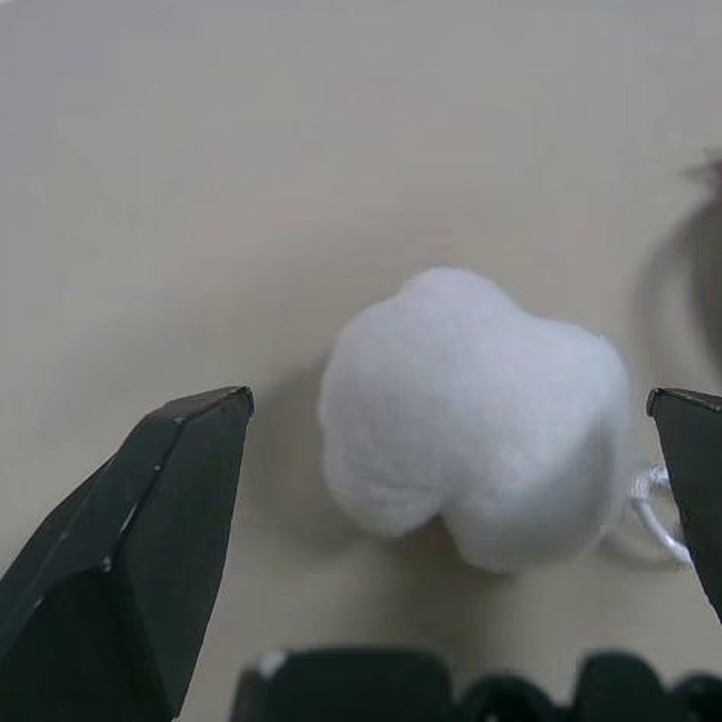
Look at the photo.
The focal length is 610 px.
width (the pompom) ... 5.8 centimeters
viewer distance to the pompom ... 10.2 centimeters
